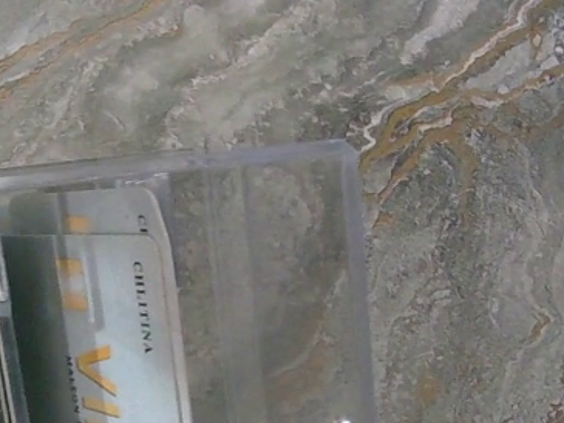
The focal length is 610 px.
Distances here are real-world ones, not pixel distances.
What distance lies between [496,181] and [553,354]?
5.7 cm

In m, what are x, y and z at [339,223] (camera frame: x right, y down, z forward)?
(0.016, 0.003, 0.173)

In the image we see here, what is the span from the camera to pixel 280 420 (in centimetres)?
17.5

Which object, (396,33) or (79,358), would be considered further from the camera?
(396,33)

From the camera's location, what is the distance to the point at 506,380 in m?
0.187

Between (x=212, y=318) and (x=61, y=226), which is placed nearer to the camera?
(x=61, y=226)

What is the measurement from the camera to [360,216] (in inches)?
6.86

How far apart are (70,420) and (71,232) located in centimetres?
4.3

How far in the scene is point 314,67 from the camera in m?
0.168

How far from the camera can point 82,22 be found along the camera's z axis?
0.156 metres

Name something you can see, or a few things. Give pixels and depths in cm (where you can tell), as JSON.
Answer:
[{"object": "clear tray", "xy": [268, 165]}, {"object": "pale card", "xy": [113, 335], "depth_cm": 11.4}]

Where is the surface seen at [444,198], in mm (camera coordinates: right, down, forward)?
(46, -4, 178)

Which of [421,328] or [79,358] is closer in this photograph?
[79,358]

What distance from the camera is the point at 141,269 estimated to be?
0.108m

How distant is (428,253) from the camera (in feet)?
0.587

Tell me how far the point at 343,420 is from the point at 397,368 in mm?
22

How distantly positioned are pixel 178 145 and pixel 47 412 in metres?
0.076

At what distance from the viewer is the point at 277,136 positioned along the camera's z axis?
0.168 metres
